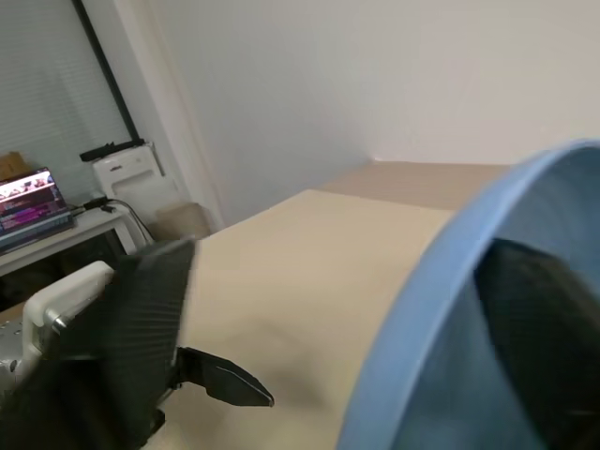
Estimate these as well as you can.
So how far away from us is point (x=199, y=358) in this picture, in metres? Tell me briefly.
In this image, the depth of point (x=199, y=358) is roughly 0.245 metres.
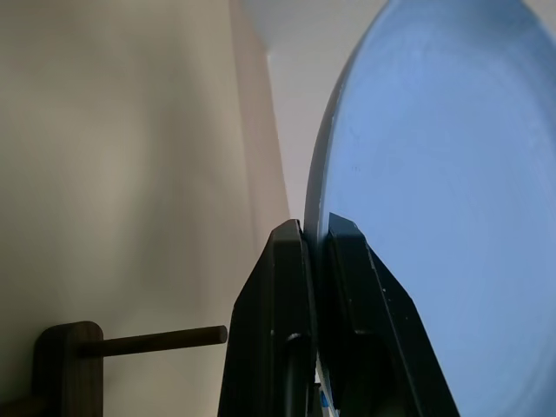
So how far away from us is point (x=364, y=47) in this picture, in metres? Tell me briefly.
In this image, the depth of point (x=364, y=47) is roughly 0.105 metres.
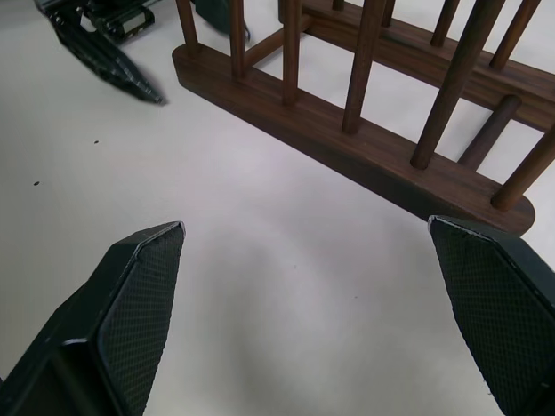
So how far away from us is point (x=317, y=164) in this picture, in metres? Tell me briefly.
In this image, the depth of point (x=317, y=164) is roughly 0.194 metres.
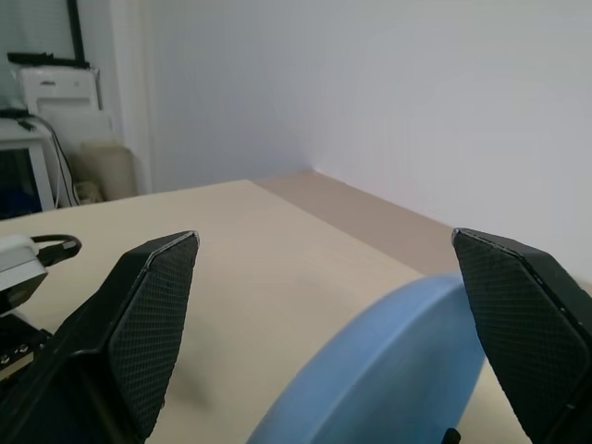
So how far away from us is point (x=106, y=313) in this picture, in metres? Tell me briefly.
In this image, the depth of point (x=106, y=313) is roughly 0.060 metres.
